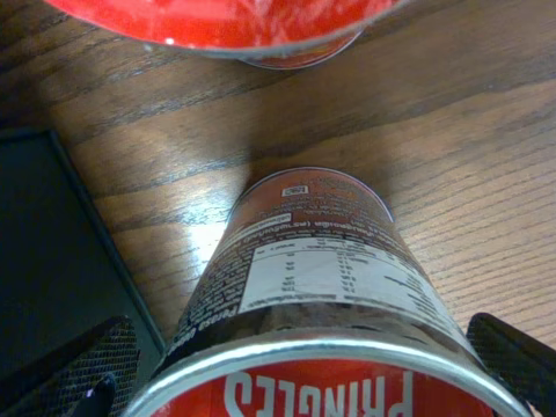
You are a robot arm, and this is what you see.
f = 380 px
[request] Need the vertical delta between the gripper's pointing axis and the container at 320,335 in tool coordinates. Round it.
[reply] Nudge it 3 cm up.
